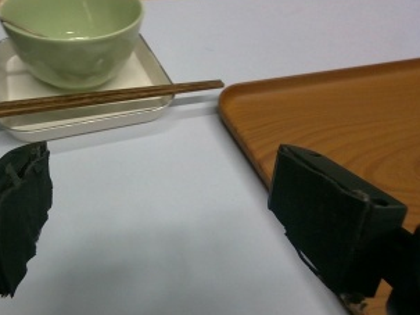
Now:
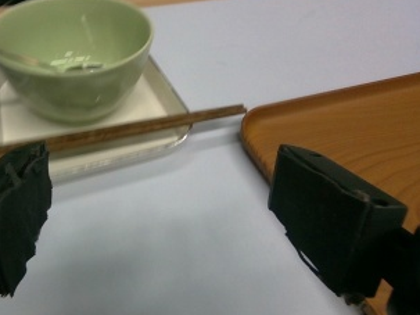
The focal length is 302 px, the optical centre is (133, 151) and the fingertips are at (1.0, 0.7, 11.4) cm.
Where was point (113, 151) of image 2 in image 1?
[104, 113]
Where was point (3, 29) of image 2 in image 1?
[13, 5]
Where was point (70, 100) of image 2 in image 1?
[68, 66]
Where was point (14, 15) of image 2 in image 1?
out of view
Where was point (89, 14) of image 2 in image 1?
out of view
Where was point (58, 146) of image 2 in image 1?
[56, 105]
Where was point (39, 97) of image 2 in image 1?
[42, 65]
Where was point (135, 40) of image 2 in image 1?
[128, 20]
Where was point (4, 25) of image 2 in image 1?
[15, 1]
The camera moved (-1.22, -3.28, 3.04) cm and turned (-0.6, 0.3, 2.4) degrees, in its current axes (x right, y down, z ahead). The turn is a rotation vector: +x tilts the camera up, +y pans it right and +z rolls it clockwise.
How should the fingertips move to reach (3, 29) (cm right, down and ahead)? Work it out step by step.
Same point in image 1: (13, 5)
Lens distortion: small
With the camera's turn undone = (13, 5) rotated by (0.6, -0.3, -2.4) degrees = (4, 6)
Shift in y = 6 - 29 = -23 px
Pixels from centre = 6 - 151 = -145 px
Depth = (focal length * move down - pixels from centre * move ahead) / shift = (302 * (-3.28) - (-145) * 3.04) / (-23) = (-990.56 - (-440.8)) / (-23) = -549.76 / (-23) = 23.9 cm
Right of the camera = (x - centre x) * depth / focal length = (3 - 133) * 23.9 / 302 = -10.3 cm
Down from the camera = (y - centre y) * depth / focal length = (29 - 151) * 23.9 / 302 = -9.7 cm
From the fingertips = (right, down, depth) - fingertips = (-10.3, -9.7, 23.9) - (1.0, 0.7, 11.4) = (-11.3, -10.4, 12.5) cm
Between the fingers? no
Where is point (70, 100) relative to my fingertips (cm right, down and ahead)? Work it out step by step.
Same point in image 1: (68, 66)
Lens distortion: small
With the camera's turn undone = (68, 66) rotated by (0.6, -0.3, -2.4) degrees = (63, 65)
Shift in y = 65 - 100 = -35 px
Pixels from centre = 65 - 151 = -86 px
Depth = (focal length * move down - pixels from centre * move ahead) / shift = (302 * (-3.28) - (-86) * 3.04) / (-35) = (-990.56 - (-261.44)) / (-35) = -729.12 / (-35) = 20.8 cm
Right of the camera = (x - centre x) * depth / focal length = (70 - 133) * 20.8 / 302 = -4.3 cm
Down from the camera = (y - centre y) * depth / focal length = (100 - 151) * 20.8 / 302 = -3.5 cm
From the fingertips = (right, down, depth) - fingertips = (-4.3, -3.5, 20.8) - (1.0, 0.7, 11.4) = (-5.3, -4.2, 9.4) cm
Between the fingers? no
